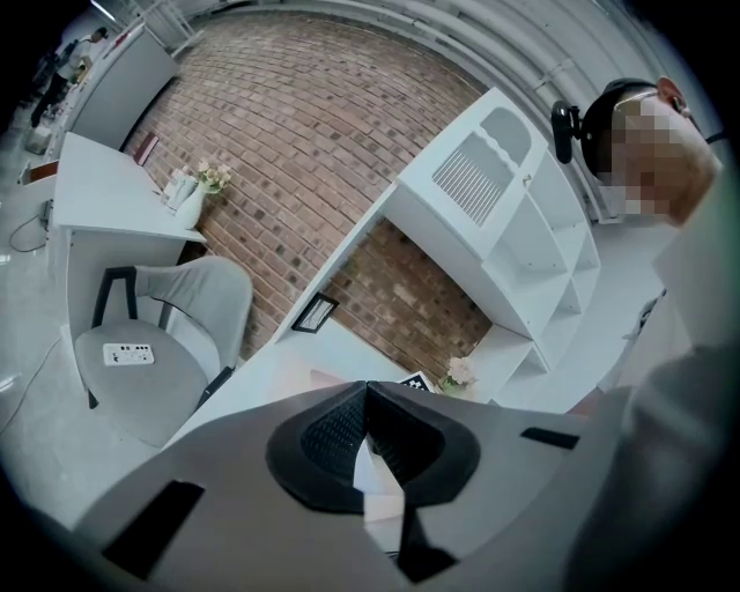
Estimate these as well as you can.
As far as I can tell, the spot at pixel <378, 289> is 28.2 inches from the camera.
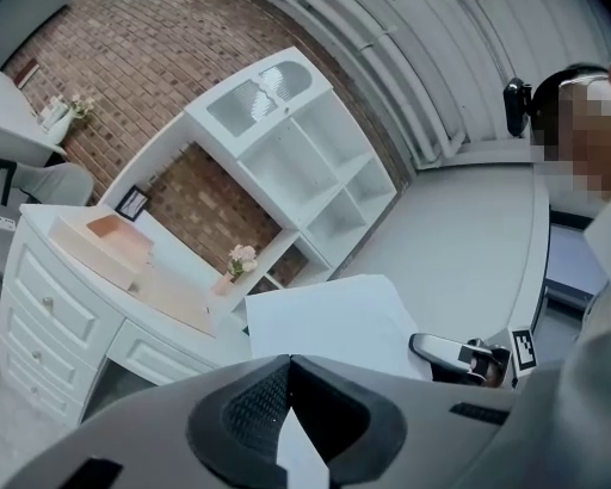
As far as I can tell, the spot at pixel <340, 209> is 42.6 inches from the camera.
